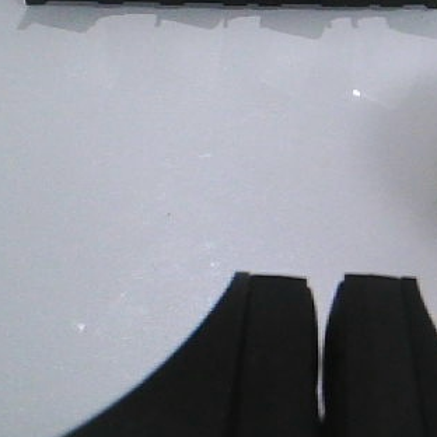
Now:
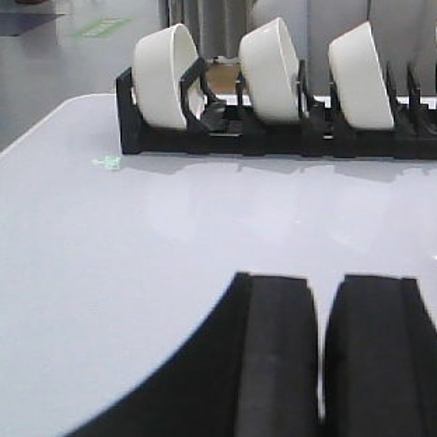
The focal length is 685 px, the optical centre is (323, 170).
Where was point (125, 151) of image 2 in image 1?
[29, 2]
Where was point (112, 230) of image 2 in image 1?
[27, 112]
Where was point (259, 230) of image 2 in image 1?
[182, 107]
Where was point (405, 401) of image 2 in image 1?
on the gripper
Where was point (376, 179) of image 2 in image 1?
[302, 34]
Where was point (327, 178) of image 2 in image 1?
[252, 34]
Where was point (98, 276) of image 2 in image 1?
[19, 173]
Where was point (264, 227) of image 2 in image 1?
[187, 103]
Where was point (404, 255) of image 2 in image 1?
[328, 135]
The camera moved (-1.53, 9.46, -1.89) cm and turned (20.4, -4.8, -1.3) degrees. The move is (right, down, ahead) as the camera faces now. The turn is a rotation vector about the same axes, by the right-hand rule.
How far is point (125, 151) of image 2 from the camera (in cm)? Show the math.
Match in image 1: (29, 2)
Lens distortion: small
Without the rotation = (29, 2) rotated by (-20.4, 4.8, 1.3) degrees = (102, 245)
Disparity in y = 245 - 151 = 94 px
Pixels from centre = 245 - 170 = 75 px
Depth = (focal length * move down - pixels from centre * move ahead) / disparity = (685 * 9.46 - 75 * (-1.89)) / 94 = (6480.1 - (-141.75)) / 94 = 6621.85 / 94 = 70.4 cm
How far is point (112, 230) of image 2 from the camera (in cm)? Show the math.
Match in image 1: (27, 112)
Lens distortion: small
Without the rotation = (27, 112) rotated by (-20.4, 4.8, 1.3) degrees = (84, 352)
Disparity in y = 352 - 230 = 122 px
Pixels from centre = 352 - 170 = 182 px
Depth = (focal length * move down - pixels from centre * move ahead) / disparity = (685 * 9.46 - 182 * (-1.89)) / 122 = (6480.1 - (-343.98)) / 122 = 6824.08 / 122 = 55.9 cm
